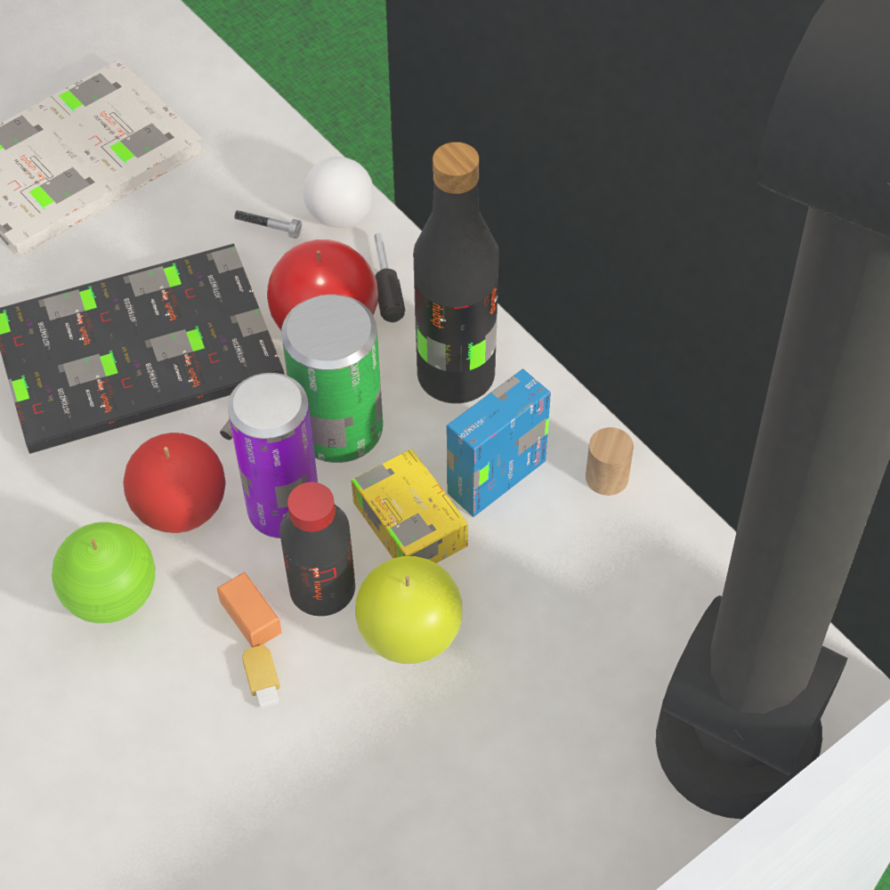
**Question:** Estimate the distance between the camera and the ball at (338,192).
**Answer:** ~1.33 m

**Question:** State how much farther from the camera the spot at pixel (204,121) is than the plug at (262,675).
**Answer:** ~0.31 m

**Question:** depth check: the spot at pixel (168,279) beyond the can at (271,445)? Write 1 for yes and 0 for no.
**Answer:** 1

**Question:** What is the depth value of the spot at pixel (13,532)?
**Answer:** ~1.21 m

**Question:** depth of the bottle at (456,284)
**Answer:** ~1.16 m

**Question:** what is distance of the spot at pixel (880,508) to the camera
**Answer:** ~1.72 m

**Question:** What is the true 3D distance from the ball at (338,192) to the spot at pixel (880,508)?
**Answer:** ~0.71 m

